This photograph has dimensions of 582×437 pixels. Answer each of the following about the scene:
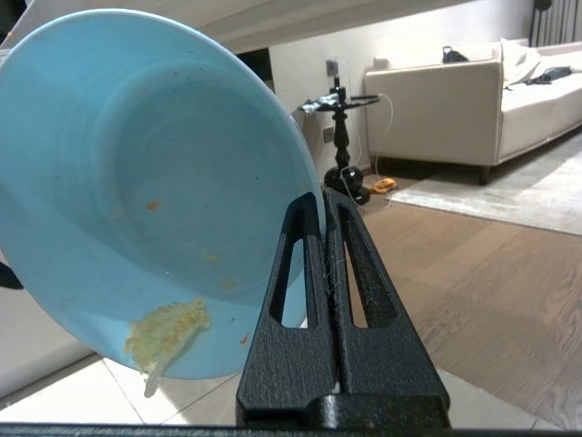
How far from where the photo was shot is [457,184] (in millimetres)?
2569

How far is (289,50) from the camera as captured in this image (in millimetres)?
2088

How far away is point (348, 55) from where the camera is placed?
2.37m

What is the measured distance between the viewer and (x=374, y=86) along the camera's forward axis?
248.1 centimetres

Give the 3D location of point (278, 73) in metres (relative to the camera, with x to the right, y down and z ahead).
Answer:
(-0.065, -0.764, 2.066)

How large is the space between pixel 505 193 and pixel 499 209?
312 millimetres

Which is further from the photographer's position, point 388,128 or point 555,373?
point 388,128

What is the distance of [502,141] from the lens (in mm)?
2068

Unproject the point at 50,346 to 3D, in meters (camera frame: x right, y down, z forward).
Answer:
(-0.659, 0.351, 1.065)

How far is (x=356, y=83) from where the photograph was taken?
8.069ft

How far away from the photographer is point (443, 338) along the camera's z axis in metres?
1.16

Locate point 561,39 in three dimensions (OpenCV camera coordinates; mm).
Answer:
(2627, -1739, 3789)

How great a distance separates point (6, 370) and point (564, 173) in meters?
3.07

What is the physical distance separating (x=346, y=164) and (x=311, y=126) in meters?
0.30

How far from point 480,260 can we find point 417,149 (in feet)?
3.19

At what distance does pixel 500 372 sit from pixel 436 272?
581 mm

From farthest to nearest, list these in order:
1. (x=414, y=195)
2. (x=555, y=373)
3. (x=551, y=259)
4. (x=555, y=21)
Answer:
(x=555, y=21) > (x=414, y=195) > (x=551, y=259) > (x=555, y=373)

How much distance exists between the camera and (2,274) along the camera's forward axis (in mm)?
465

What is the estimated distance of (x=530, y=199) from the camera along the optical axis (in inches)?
86.80

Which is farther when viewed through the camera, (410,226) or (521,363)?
(410,226)

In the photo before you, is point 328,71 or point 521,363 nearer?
point 521,363

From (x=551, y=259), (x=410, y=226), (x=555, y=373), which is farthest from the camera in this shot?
(x=410, y=226)

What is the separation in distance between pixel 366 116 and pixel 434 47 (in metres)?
0.85
